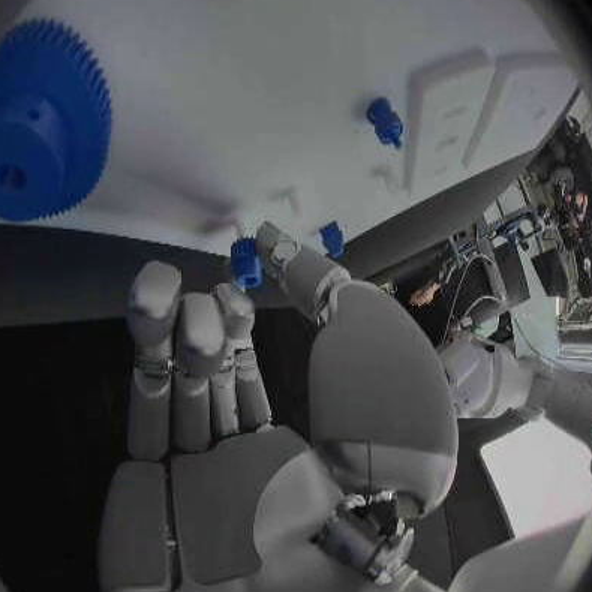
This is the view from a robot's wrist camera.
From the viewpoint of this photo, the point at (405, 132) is 10.7 cm away.
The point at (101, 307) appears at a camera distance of 15.6 cm.
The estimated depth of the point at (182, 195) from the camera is 9.7 cm.
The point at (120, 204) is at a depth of 7.7 cm.
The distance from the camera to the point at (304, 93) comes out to 7.3 cm.
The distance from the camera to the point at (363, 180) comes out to 14.9 cm.
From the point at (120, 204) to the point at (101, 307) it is 15.3 cm.
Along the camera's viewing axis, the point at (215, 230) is 13.8 cm out.
